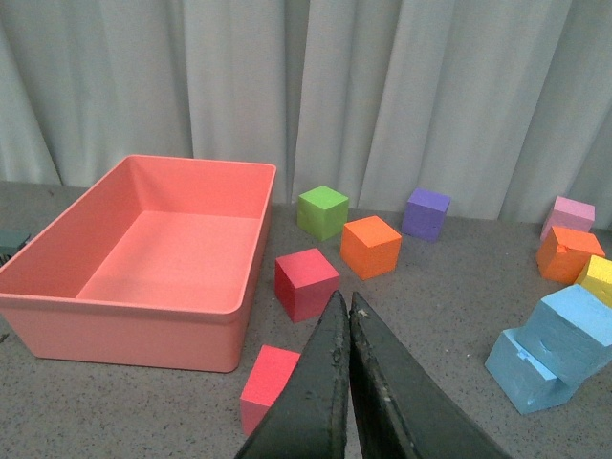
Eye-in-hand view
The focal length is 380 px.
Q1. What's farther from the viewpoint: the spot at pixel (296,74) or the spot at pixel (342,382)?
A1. The spot at pixel (296,74) is the more distant one.

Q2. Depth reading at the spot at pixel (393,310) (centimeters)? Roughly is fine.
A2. About 51 centimetres.

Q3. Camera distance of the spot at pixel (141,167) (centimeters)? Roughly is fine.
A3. Around 62 centimetres.

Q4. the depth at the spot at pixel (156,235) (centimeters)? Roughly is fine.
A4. I'd say 61 centimetres.

